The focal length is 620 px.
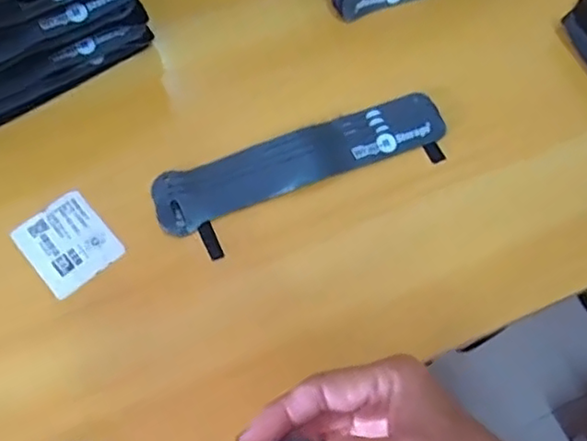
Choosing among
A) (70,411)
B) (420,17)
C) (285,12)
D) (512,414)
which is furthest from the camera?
(512,414)

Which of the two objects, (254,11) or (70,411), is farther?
(254,11)

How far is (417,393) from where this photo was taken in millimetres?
268

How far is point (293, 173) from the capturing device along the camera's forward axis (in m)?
0.411

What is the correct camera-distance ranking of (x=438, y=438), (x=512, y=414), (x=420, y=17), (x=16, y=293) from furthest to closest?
(x=512, y=414) → (x=420, y=17) → (x=16, y=293) → (x=438, y=438)

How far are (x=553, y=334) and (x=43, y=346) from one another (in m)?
0.695

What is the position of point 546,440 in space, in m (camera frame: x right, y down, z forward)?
(0.339, 0.294, 0.831)

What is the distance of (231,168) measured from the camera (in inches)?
15.98

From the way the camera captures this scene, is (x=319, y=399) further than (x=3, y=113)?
No

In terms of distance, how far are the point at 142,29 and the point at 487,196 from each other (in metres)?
0.271

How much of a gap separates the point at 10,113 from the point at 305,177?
0.705 feet

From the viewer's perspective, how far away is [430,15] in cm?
62.5

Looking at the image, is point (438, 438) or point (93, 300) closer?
point (438, 438)

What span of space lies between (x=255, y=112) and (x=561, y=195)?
1.383ft

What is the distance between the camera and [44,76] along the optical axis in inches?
16.96

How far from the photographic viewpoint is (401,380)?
0.893ft

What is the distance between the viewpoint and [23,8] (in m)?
0.383

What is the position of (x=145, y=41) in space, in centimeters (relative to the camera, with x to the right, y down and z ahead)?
(-10.6, -12.8, 44.3)

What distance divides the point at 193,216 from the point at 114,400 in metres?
0.120

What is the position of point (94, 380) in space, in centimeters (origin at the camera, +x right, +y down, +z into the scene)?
(-11.9, 9.6, 37.3)

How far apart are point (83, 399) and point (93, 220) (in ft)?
0.361

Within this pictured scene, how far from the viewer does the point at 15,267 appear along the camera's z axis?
0.405 m

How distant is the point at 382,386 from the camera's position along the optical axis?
0.275 meters
